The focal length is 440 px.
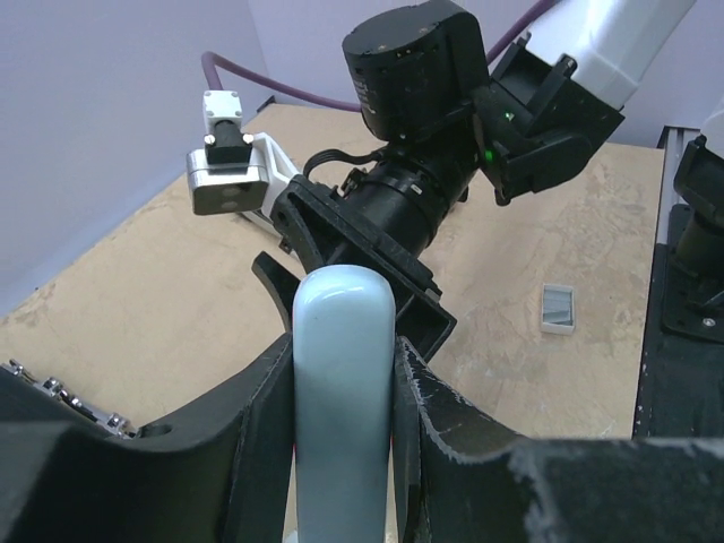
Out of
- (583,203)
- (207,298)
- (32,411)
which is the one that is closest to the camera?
(32,411)

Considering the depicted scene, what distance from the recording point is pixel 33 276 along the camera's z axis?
0.600 meters

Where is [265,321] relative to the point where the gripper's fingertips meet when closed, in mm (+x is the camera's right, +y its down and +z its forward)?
(-108, 28, 343)

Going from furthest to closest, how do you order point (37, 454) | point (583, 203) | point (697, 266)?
point (583, 203), point (697, 266), point (37, 454)

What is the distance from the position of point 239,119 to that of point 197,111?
2.085 ft

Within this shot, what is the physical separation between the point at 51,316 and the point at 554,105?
0.601 metres

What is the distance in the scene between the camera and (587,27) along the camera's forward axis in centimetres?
23.6

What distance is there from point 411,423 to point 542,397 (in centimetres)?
34.3

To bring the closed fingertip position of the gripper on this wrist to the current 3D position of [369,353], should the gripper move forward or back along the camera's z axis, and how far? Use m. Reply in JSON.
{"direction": "back", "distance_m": 0.035}

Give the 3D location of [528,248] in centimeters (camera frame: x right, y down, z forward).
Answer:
(18.9, -3.2, 52.1)

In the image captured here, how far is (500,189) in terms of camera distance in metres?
0.274

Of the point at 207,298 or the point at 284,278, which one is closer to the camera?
the point at 284,278

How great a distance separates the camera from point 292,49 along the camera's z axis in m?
0.848

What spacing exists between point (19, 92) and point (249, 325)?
1.369 feet

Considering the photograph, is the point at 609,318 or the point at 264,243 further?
the point at 264,243

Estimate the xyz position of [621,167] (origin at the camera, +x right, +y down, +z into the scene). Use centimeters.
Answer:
(35.0, -14.9, 60.7)

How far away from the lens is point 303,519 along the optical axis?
0.130 m

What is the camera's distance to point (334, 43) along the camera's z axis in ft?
2.612

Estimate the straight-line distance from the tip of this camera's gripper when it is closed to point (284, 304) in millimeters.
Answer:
130

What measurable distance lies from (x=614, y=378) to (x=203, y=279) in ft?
1.534

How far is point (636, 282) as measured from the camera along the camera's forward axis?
465 mm

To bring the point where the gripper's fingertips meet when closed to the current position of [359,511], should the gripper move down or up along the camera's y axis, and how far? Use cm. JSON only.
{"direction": "down", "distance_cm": 4.2}

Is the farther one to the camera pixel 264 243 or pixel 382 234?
pixel 264 243

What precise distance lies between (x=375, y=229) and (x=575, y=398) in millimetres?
277

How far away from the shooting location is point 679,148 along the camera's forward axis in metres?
0.615

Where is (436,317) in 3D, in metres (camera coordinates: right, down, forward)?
(0.031, 0.020, 0.205)

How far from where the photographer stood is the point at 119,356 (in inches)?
19.07
